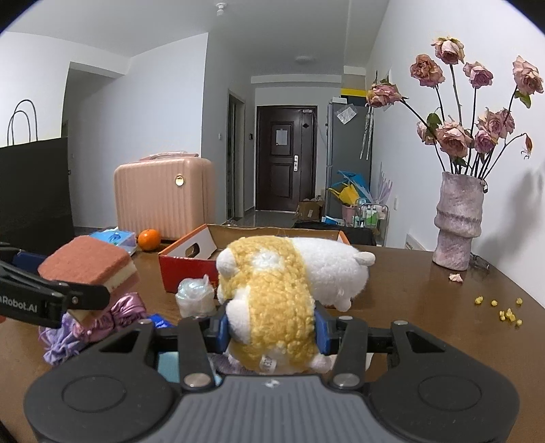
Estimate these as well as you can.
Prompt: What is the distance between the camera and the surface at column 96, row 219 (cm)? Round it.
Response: About 332 centimetres.

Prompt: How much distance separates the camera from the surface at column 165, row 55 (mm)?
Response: About 2371 millimetres.

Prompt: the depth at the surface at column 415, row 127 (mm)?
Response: About 1285 millimetres.

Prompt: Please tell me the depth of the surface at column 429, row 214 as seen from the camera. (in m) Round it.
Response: About 1.15 metres.

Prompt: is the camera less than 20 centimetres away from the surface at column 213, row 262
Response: No.

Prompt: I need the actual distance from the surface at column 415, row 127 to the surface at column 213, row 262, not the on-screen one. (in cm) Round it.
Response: About 154 centimetres.

